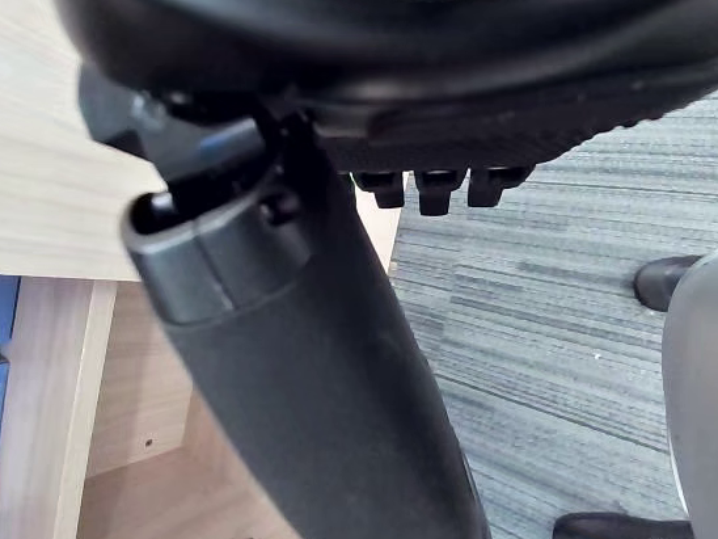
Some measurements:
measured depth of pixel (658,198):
489mm
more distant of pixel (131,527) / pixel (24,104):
pixel (131,527)
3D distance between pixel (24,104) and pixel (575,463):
668mm
